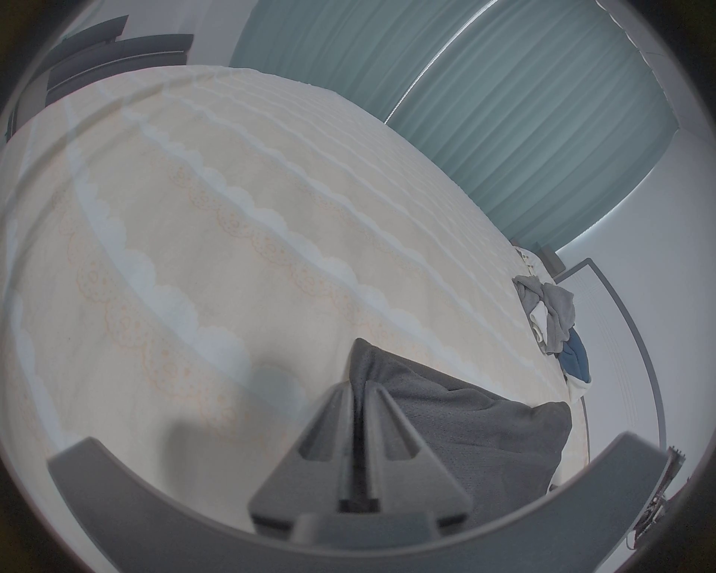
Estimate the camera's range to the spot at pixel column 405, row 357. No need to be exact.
12 cm.
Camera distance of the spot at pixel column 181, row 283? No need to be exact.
7 cm.
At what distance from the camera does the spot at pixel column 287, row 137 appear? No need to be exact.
19 cm.
